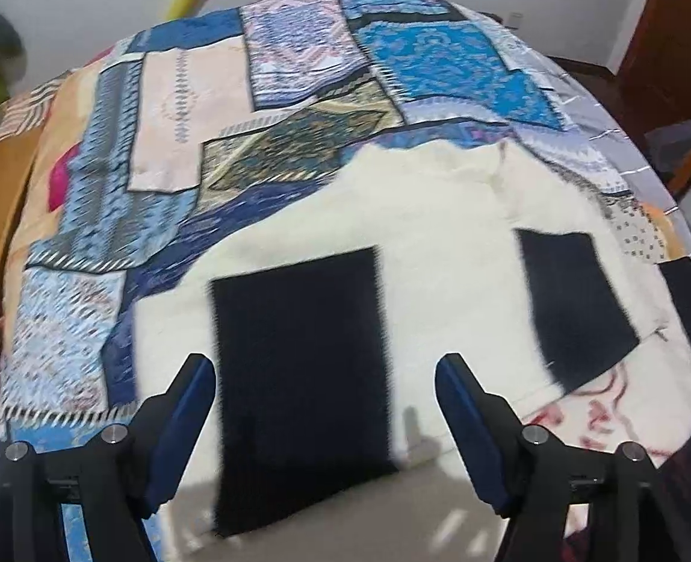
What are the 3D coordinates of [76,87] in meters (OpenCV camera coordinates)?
(-0.441, -0.315, 0.426)

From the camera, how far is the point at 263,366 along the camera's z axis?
197mm

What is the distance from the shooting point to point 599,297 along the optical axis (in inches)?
9.00

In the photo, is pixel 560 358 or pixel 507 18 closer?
pixel 560 358

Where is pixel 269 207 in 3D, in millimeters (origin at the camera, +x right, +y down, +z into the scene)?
(-56, -55, 268)

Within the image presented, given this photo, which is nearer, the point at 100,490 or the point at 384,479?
the point at 100,490

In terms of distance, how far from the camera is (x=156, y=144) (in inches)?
15.85

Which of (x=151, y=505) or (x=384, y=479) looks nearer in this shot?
(x=151, y=505)

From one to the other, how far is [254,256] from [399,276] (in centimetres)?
9.4

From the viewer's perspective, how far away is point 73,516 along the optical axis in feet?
0.584

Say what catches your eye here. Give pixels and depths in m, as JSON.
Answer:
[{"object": "cream fleece garment", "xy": [445, 238], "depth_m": 0.236}, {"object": "patchwork bedspread", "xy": [263, 56], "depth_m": 0.451}]

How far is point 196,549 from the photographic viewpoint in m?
0.139

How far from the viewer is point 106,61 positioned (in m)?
0.436

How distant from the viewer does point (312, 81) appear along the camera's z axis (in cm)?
45.6

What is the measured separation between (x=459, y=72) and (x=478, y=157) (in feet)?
0.908

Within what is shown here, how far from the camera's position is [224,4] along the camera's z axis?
100.7 cm

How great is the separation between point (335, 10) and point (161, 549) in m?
0.703

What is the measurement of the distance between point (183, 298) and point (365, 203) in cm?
13.6
